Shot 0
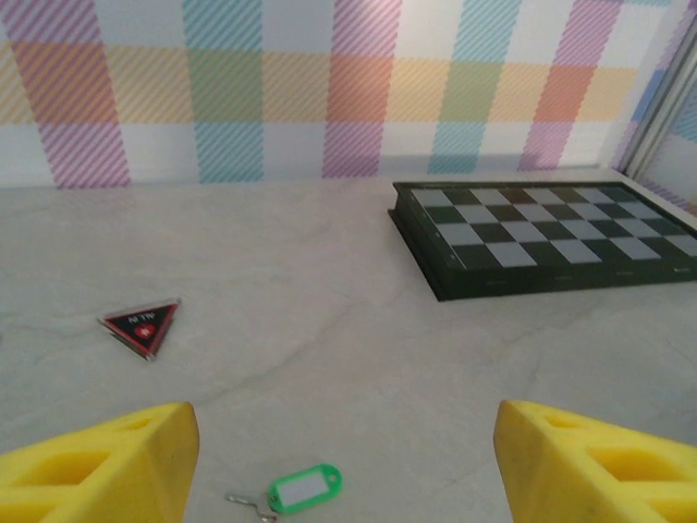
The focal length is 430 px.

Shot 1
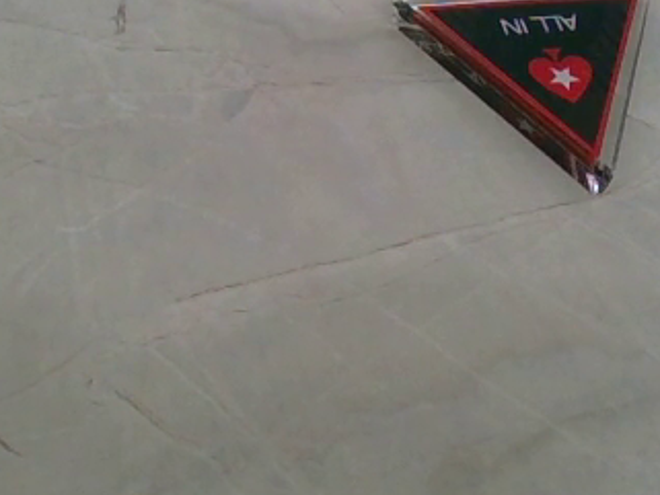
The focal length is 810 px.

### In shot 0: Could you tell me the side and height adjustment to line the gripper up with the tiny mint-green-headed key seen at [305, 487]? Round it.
left: 0.02 m; down: 0.17 m

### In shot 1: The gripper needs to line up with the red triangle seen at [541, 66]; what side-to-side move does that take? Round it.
right: 0.06 m

